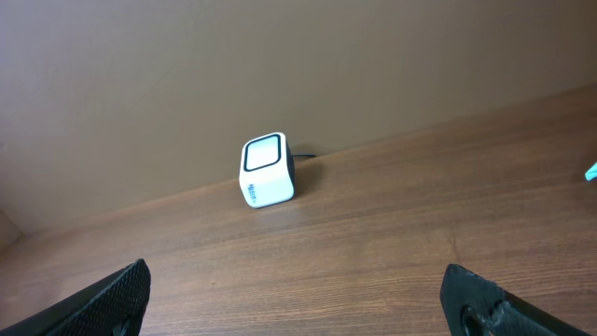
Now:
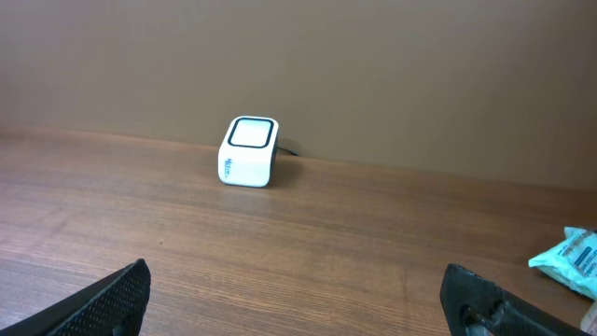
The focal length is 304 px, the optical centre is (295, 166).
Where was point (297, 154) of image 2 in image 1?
[314, 155]
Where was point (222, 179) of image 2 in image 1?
[252, 205]
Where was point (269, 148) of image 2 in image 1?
[283, 161]
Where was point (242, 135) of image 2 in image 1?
[256, 158]
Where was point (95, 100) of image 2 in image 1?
[125, 176]
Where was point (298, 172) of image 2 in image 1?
[320, 172]
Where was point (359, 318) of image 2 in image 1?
[416, 295]
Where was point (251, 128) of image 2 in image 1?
[261, 148]
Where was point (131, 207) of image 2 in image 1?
[180, 260]
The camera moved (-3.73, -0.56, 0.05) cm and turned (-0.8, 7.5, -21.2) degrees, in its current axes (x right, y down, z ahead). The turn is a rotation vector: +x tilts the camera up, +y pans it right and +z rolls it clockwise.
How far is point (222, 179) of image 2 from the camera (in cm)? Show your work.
Match in image 1: (252, 205)
Lens distortion: small
Corrected for the turn = (252, 205) rotated by (0.8, -7.5, 21.2) degrees = (200, 176)
Parallax in x = 200 − 222 = -22 px
Pixels from centre = 200 − 295 = -95 px
Depth = (focal length × move right − pixels from centre × move ahead) / parallax = (304 × (-3.73) − (-95) × 0.05) / (-22) = (-1133.92 − (-4.75)) / (-22) = -1129.17 / (-22) = 51.3 cm
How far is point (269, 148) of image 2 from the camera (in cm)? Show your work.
Match in image 1: (283, 161)
Lens distortion: small
Corrected for the turn = (283, 161) rotated by (0.8, -7.5, 21.2) degrees = (247, 145)
Parallax in x = 247 − 269 = -22 px
Pixels from centre = 247 − 295 = -48 px
Depth = (focal length × move right − pixels from centre × move ahead) / parallax = (304 × (-3.73) − (-48) × 0.05) / (-22) = (-1133.92 − (-2.4)) / (-22) = -1131.52 / (-22) = 51.4 cm
